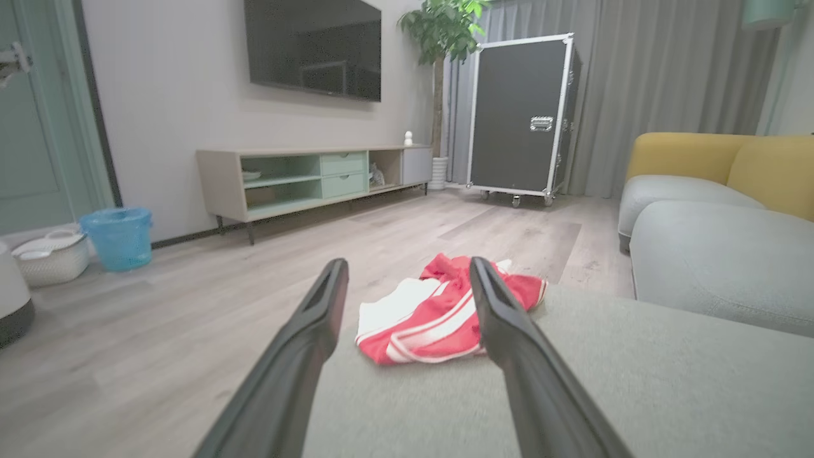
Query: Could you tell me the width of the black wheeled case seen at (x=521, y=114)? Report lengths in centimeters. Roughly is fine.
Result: 70 cm
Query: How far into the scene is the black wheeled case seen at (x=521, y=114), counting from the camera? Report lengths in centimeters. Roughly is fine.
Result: 245 cm
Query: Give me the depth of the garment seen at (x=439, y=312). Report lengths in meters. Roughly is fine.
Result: 0.37 m
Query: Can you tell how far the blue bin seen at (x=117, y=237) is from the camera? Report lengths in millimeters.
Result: 1308 mm
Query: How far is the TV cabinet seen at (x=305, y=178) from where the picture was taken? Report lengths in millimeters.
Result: 1915 mm
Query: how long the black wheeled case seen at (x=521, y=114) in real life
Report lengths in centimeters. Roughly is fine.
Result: 126 cm
